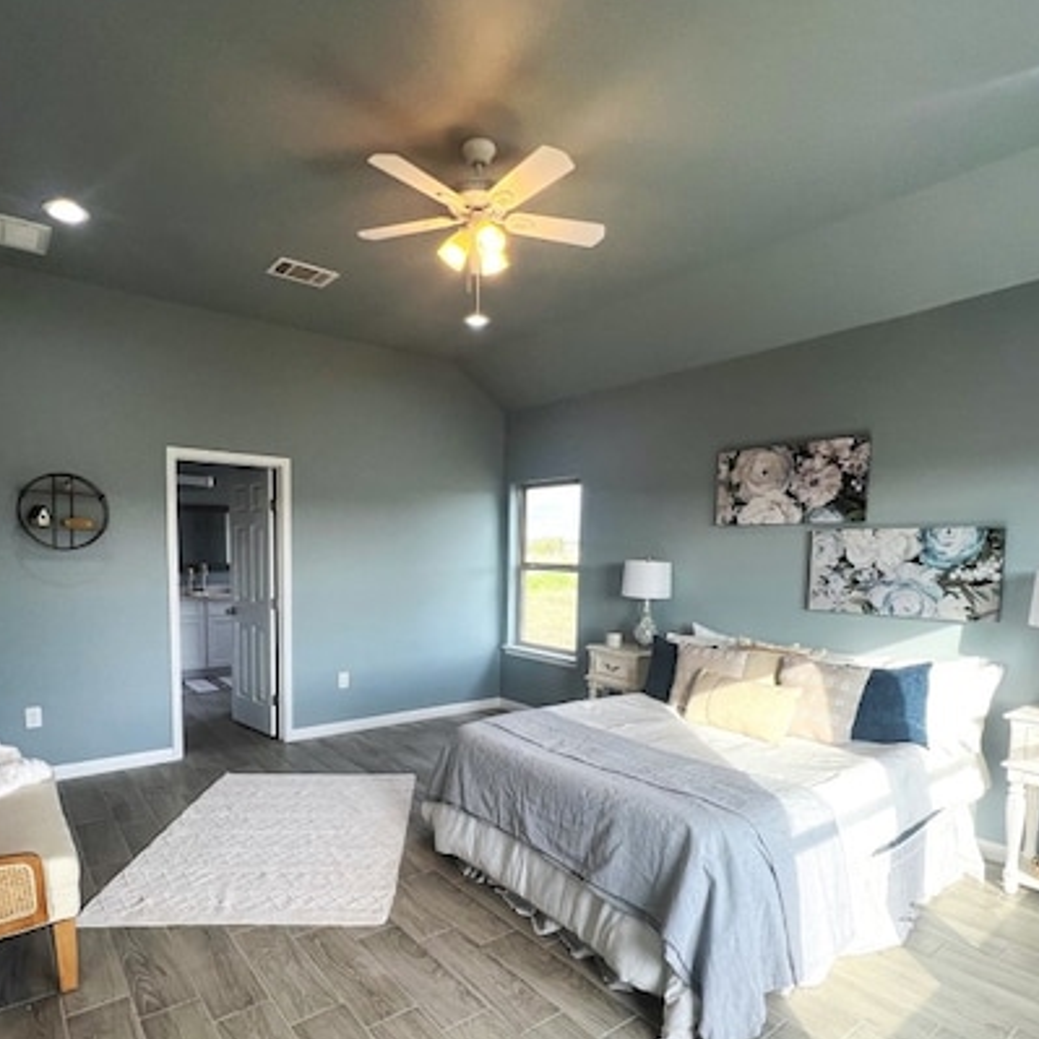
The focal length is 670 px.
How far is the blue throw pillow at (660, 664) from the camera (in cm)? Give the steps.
Edge pixels: (666, 634), (654, 699)
Physical size ≈ 38.6 cm
Size in pixels = √((666 − 654)² + (699 − 634)²) = 66 px
Depth = focal length × physical size / size in pixels = 670 × 38.6 / 66 = 391.8 cm
